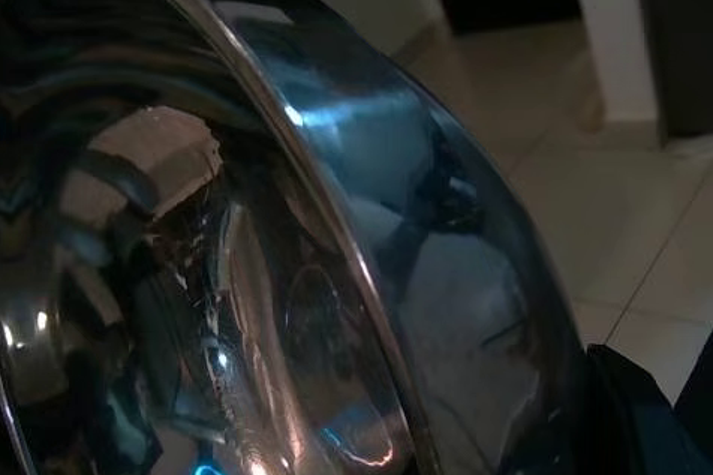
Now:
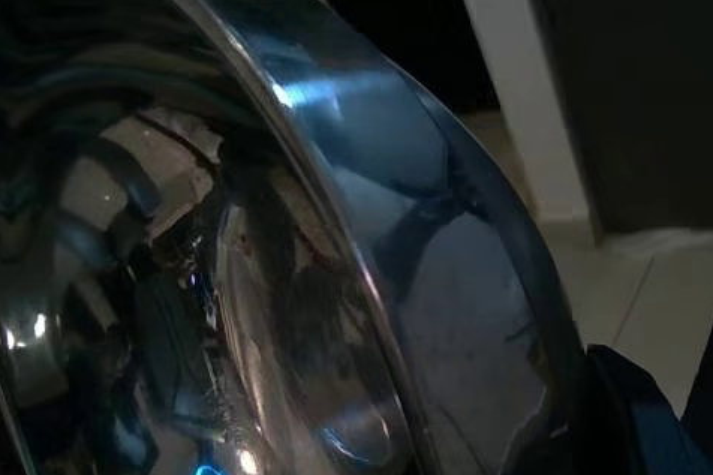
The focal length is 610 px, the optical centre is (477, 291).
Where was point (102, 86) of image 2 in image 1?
moved
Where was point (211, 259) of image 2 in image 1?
moved
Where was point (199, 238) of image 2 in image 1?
moved
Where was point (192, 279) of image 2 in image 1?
moved
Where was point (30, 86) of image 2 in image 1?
moved
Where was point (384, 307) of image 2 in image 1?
on the gripper
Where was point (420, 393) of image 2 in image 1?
on the gripper
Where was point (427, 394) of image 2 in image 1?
on the gripper
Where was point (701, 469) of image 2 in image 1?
on the gripper
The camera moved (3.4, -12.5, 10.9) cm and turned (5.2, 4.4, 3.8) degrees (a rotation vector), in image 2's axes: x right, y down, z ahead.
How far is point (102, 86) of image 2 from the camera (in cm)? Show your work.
Match in image 1: it moved, so can't triangulate
Depth ≈ 12.7 cm
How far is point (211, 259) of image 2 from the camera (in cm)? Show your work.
Match in image 1: it moved, so can't triangulate
Depth ≈ 14.9 cm
